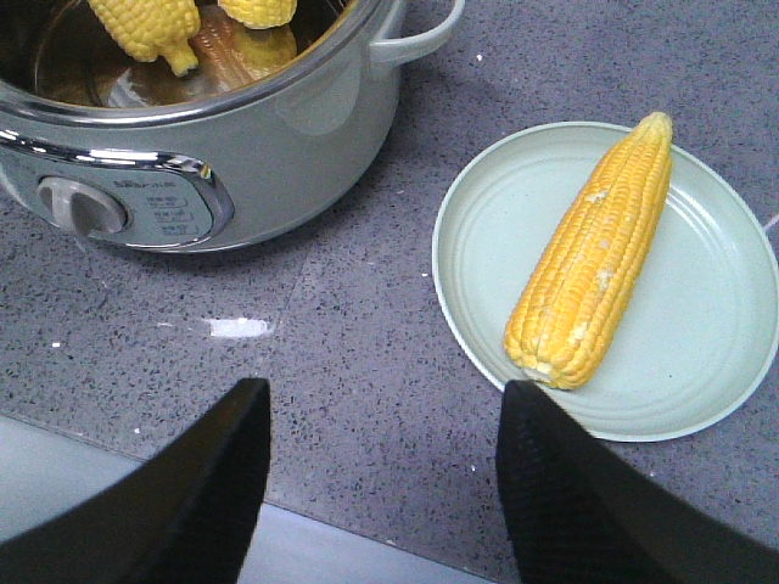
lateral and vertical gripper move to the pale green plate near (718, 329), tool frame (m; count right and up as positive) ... (0.190, -0.085)
